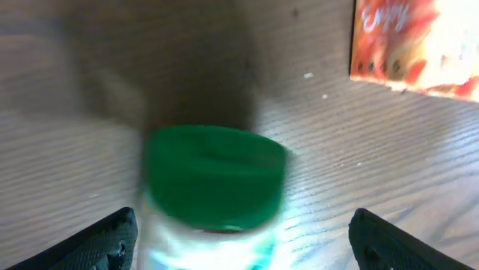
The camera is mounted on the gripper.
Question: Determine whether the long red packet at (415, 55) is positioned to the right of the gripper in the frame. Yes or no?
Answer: Yes.

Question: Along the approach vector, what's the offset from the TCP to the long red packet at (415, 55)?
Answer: Approximately 40 millimeters.

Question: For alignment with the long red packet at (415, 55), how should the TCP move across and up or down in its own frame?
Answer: Right by 77 millimeters; up by 57 millimeters.

